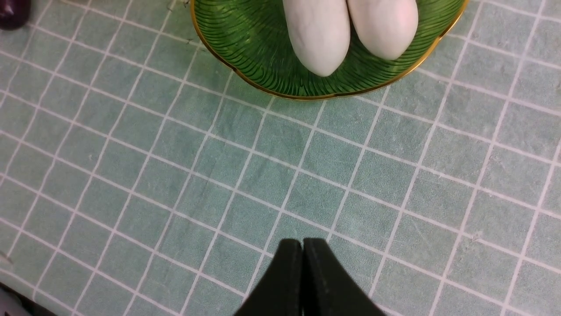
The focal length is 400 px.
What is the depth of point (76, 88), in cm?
42.0
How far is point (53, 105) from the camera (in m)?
0.422
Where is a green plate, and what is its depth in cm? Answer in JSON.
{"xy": [240, 25], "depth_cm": 39.1}
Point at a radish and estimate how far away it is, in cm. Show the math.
Position in the image: (318, 21)
Opposite edges: (289, 38), (349, 38)
Size in the image = 349 − 289 = 60 px
True size ≈ 5.1 cm
Distance = focal length × true size / size in the image = 400 × 5.1 / 60 = 34.0 cm
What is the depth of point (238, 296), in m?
0.347
